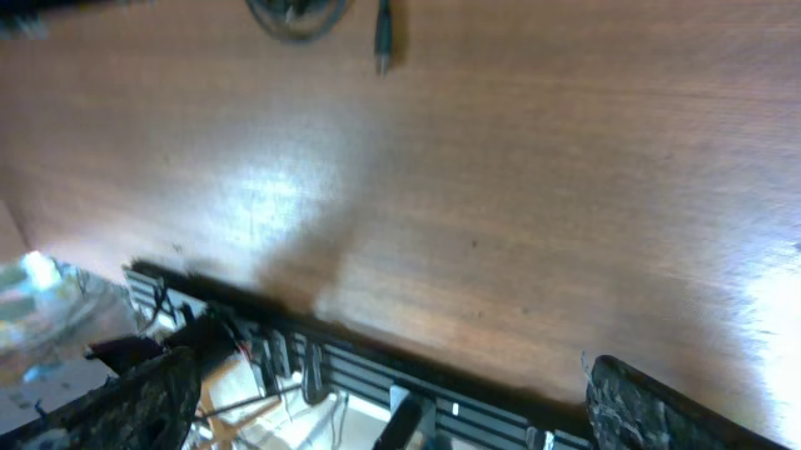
The approach depth from the fingertips to the black rail located at (374, 363) is about 229 mm.
From the hand's current position, the black rail located at (374, 363) is to the left.
